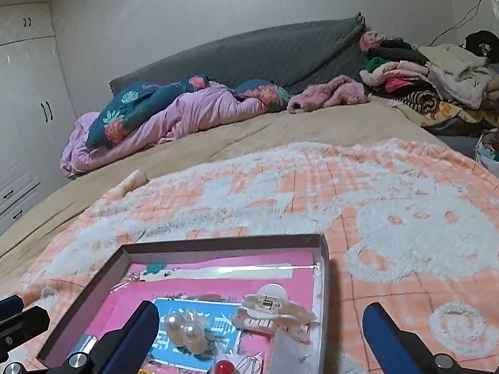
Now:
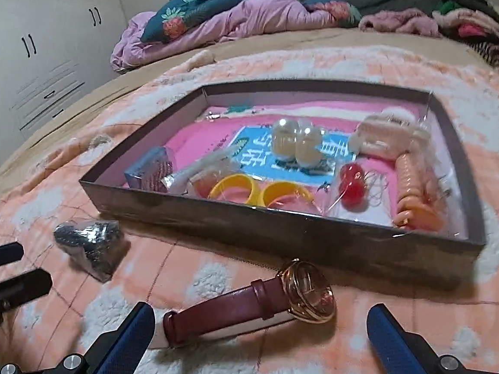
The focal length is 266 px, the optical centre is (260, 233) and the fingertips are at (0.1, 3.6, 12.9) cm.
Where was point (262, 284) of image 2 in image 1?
out of view
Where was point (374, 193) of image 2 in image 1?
out of view
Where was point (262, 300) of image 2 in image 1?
out of view
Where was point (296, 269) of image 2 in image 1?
out of view
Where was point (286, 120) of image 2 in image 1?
[175, 316]
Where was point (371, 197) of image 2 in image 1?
out of view
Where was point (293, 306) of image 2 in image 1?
out of view
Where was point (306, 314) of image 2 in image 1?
out of view
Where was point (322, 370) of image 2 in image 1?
out of view
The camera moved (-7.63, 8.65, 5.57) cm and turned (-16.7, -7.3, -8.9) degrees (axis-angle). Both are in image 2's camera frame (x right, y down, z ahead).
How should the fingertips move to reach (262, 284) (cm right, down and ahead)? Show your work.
Same point in image 1: out of view, so can't triangulate
Depth by eye ≈ 11.6 cm
Right of the camera = (x − centre x) × depth / focal length = (262 − 260) × 11.6 / 266 = 0.1 cm
Down from the camera = (y − centre y) × depth / focal length = (284 − 233) × 11.6 / 266 = 2.2 cm
From the fingertips = (right, down, depth) − fingertips = (0.1, 2.2, 11.6) − (0.1, 3.6, 12.9) = (0.0, -1.4, -1.3) cm
Between the fingers? maybe
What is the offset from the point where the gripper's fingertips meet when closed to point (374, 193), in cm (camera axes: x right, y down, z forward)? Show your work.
Same point in image 1: out of view, so can't triangulate
Depth by eye ≈ 16.3 cm
Right of the camera ≈ 7.5 cm
Down from the camera ≈ -2.6 cm
From the fingertips = (right, down, depth) − fingertips = (7.5, -2.6, 16.3) − (0.1, 3.6, 12.9) = (7.4, -6.2, 3.4) cm
Between the fingers? no
